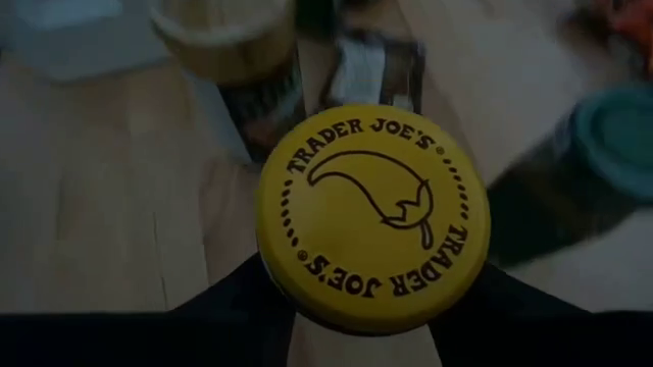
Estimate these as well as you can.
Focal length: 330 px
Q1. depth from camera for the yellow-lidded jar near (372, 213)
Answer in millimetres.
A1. 66 mm

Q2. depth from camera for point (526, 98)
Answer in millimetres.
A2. 249 mm

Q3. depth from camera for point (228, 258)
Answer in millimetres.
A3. 202 mm

